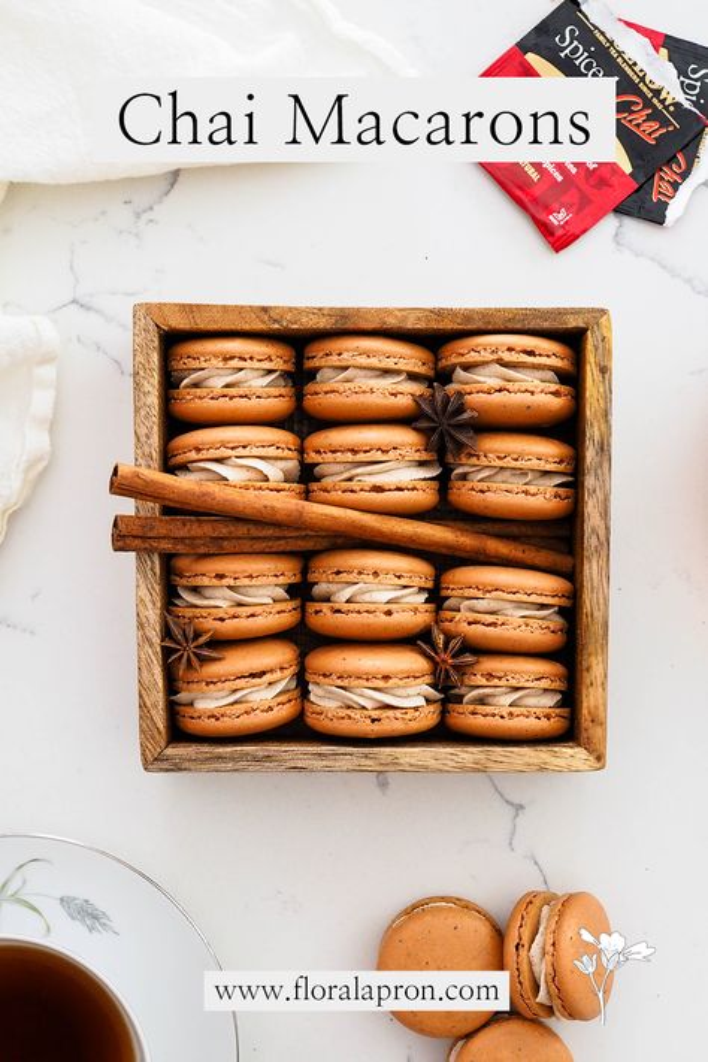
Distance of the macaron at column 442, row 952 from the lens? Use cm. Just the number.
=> 60.5
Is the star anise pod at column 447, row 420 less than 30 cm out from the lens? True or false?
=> false
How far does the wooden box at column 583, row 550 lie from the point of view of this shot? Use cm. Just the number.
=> 57.0
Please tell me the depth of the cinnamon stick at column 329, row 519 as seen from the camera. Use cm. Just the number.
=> 56.5
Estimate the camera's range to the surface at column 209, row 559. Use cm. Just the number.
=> 57.1
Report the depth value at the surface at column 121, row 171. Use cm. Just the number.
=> 62.0
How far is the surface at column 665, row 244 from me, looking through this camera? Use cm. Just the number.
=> 62.8
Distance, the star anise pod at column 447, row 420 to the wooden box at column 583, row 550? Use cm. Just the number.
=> 6.3
